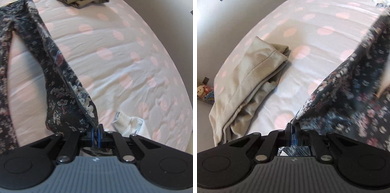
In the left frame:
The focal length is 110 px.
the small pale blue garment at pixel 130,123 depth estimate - 30.9 cm
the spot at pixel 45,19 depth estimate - 33.5 cm
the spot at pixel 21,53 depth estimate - 27.2 cm
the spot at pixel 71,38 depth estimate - 35.6 cm
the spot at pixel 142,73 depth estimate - 45.0 cm
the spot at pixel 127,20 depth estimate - 55.9 cm
